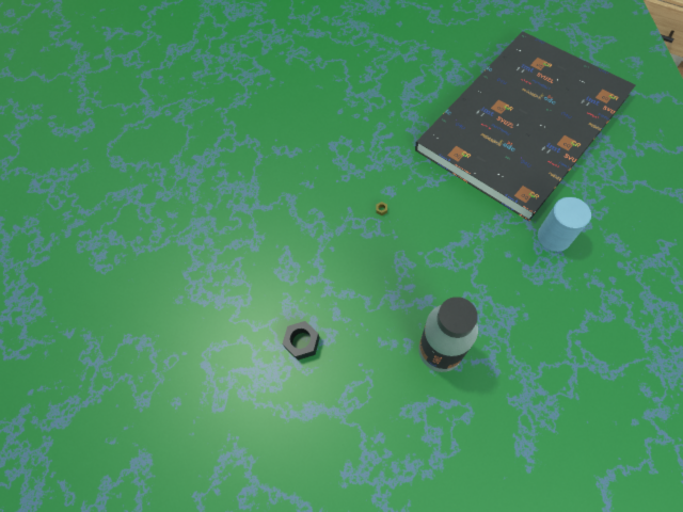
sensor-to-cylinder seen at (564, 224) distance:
462 millimetres
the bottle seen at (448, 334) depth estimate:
374 millimetres
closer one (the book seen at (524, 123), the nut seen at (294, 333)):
The nut
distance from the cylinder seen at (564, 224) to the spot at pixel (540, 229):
46 millimetres
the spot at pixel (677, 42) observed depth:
1178 millimetres
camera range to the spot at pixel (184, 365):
483 millimetres
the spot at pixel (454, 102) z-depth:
582 millimetres
